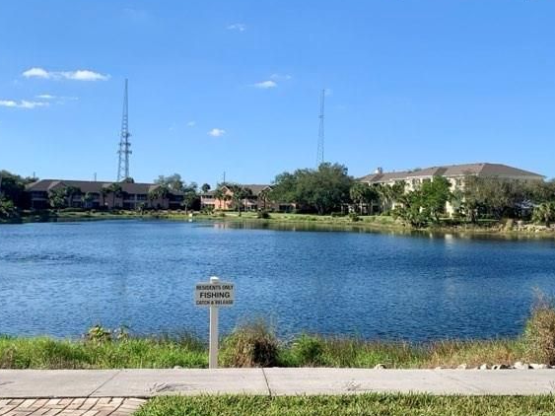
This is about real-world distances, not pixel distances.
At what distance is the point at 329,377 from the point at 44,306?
18.6m

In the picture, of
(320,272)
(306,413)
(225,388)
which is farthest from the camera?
(320,272)

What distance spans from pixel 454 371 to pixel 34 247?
53.3m

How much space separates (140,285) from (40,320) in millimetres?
10171

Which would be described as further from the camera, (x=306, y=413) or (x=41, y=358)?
(x=41, y=358)

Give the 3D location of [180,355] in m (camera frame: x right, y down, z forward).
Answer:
(-1.66, 2.54, 11.56)

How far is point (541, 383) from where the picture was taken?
8.49 m

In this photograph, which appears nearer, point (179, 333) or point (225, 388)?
point (225, 388)

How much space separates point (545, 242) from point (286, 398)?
241ft

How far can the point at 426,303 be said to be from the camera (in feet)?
88.5

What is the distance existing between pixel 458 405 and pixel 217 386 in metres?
2.89

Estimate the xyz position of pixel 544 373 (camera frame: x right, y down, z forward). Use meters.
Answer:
(3.74, 2.31, 9.29)

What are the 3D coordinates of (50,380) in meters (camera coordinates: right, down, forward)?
(-2.86, 2.17, 8.52)

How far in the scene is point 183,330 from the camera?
18.5 meters

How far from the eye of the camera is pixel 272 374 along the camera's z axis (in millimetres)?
9082

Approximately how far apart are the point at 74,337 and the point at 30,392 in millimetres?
11254

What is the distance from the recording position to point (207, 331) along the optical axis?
61.2 ft

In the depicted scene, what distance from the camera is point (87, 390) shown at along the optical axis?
782cm

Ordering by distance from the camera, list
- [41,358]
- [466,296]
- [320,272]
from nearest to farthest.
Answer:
[41,358] → [466,296] → [320,272]

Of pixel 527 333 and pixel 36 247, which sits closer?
pixel 527 333

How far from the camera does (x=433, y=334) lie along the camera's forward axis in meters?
20.2

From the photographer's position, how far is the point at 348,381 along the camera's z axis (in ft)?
27.9

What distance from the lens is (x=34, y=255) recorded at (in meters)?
49.0
